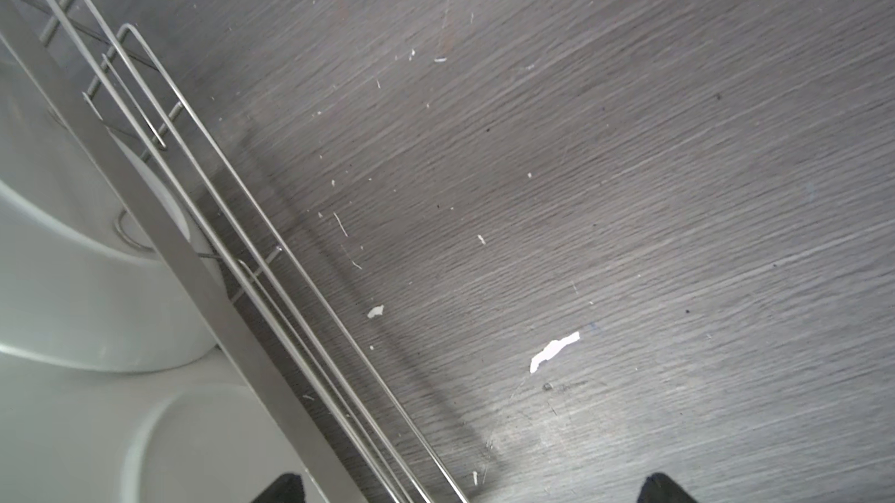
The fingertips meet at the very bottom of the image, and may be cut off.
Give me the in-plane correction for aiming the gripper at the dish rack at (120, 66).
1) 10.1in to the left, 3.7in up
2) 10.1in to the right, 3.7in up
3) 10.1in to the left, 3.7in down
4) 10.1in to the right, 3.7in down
1
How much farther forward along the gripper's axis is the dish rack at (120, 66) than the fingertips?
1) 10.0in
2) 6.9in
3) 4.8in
1
